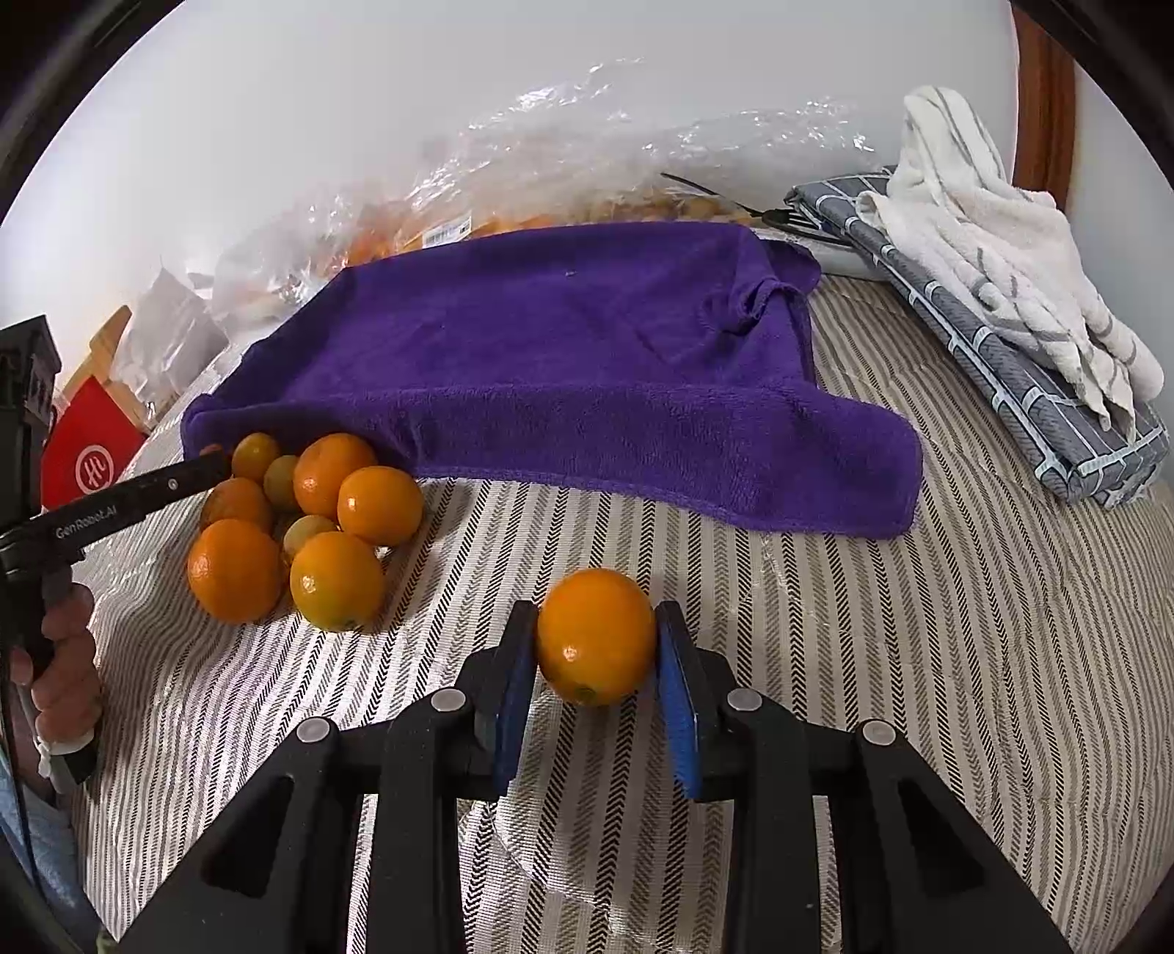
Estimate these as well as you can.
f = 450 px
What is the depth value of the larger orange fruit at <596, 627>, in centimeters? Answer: about 9.8 cm
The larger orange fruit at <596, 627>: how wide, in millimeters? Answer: about 27 mm
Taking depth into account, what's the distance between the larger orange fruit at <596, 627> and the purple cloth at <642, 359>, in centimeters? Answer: about 14.2 cm
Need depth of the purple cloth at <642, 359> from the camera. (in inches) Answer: about 8.0 in
